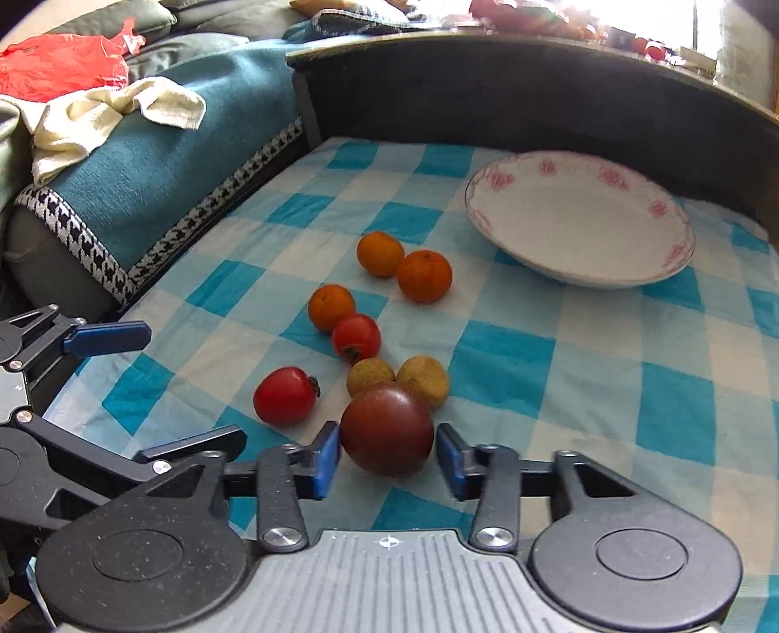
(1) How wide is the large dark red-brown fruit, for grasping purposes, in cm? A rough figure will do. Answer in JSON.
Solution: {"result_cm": 4}
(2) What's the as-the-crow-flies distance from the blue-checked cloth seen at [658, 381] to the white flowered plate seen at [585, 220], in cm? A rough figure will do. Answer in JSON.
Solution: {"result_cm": 14}
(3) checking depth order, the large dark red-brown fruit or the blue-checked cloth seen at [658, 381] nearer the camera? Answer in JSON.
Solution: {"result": "large dark red-brown fruit"}
